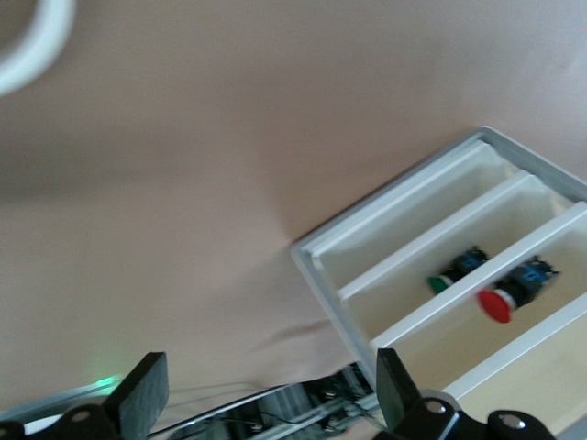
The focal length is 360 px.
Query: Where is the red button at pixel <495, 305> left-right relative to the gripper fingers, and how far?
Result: Right by 21.9 centimetres
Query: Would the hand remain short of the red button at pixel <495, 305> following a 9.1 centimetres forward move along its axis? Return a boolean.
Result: True
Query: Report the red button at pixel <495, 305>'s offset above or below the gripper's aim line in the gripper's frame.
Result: Down by 4.2 centimetres
